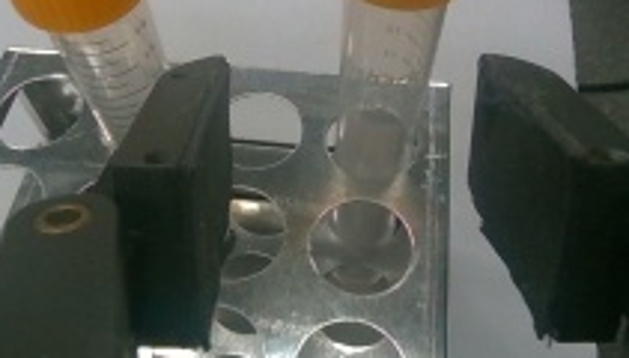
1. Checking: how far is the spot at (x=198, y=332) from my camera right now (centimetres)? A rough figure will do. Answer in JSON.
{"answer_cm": 8}
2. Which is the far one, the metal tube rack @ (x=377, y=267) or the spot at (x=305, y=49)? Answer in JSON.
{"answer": "spot at (x=305, y=49)"}
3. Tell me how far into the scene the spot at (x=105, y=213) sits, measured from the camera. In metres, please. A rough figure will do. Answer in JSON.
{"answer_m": 0.07}
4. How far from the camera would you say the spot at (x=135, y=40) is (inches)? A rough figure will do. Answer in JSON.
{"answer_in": 4}
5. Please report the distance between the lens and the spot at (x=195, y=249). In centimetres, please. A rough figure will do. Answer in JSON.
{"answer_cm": 8}
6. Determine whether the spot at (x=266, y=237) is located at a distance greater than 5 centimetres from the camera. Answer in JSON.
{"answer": true}
